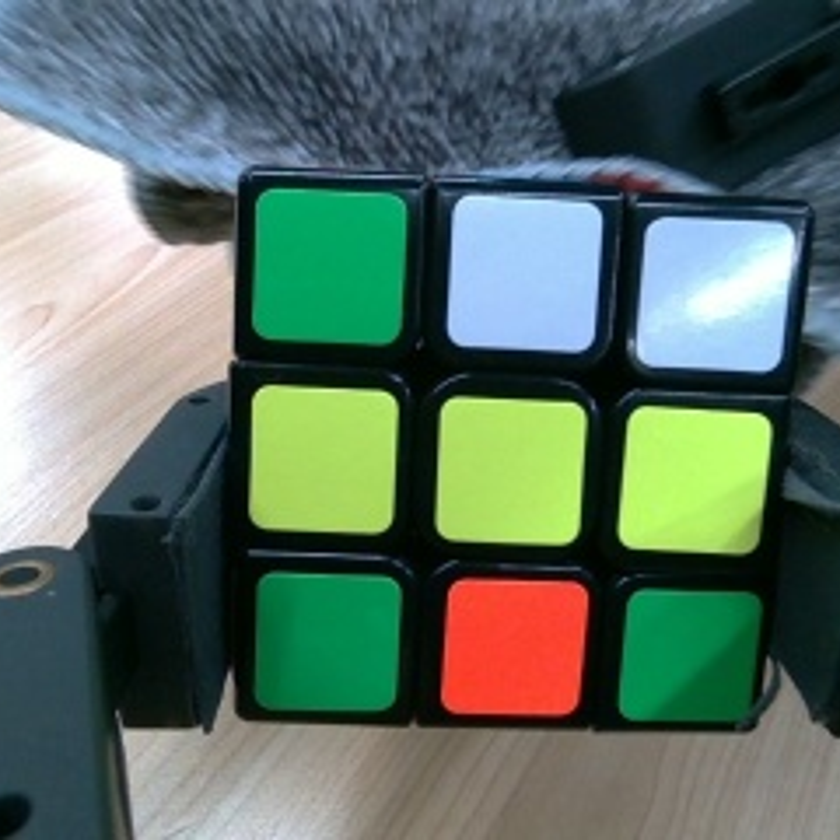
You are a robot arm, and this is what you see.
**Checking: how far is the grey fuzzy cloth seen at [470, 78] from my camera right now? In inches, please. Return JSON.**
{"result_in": 4.3}

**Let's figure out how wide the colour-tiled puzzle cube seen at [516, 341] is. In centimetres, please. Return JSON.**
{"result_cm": 6.0}

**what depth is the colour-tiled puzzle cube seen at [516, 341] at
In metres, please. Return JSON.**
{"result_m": 0.082}

